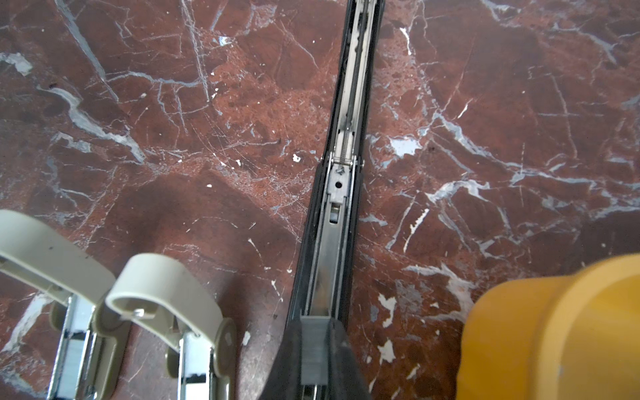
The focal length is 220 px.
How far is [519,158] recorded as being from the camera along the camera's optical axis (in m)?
0.155

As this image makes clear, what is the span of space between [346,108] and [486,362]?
0.458 feet

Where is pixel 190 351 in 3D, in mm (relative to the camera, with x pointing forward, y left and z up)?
(116, 62, -72)

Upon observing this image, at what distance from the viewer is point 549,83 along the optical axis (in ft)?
0.554

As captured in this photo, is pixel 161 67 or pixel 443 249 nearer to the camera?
pixel 443 249

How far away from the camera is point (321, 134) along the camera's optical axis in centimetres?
16.7

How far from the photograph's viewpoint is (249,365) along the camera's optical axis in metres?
0.131

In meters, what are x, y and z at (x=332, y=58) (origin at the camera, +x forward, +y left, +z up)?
(0.184, -0.017, 0.109)

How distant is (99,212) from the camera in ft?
0.524

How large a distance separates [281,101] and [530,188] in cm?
18.4

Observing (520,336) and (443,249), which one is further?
(443,249)

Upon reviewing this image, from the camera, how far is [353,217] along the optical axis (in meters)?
0.123

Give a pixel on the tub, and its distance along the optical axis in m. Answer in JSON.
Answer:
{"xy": [554, 329], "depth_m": 0.072}

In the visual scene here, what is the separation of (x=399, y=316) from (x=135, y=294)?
0.130 meters

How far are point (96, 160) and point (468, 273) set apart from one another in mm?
270

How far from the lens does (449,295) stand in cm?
13.6

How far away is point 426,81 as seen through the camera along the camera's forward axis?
17.4 centimetres
